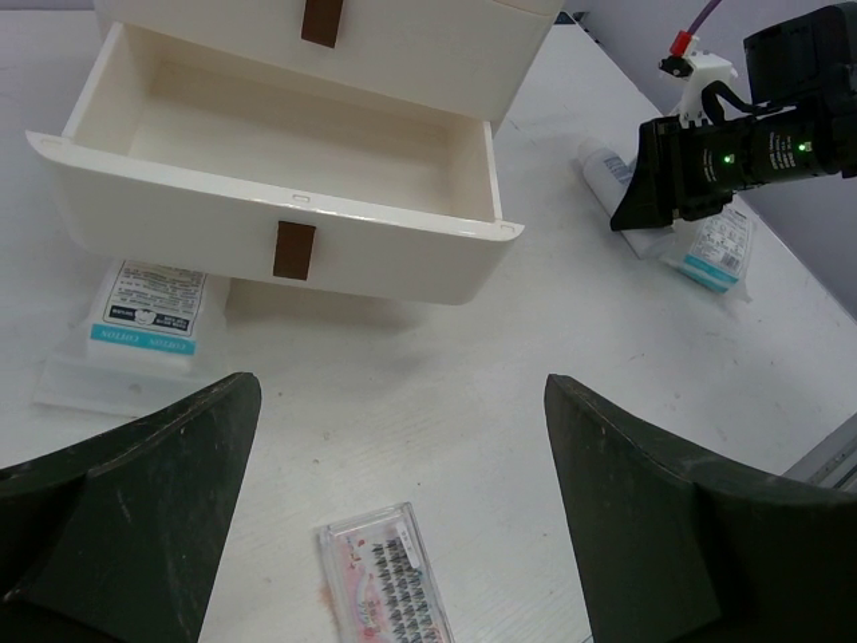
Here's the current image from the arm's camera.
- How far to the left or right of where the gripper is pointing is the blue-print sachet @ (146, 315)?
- Left 170 mm
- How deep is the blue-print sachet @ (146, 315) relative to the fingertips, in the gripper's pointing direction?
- 135 mm
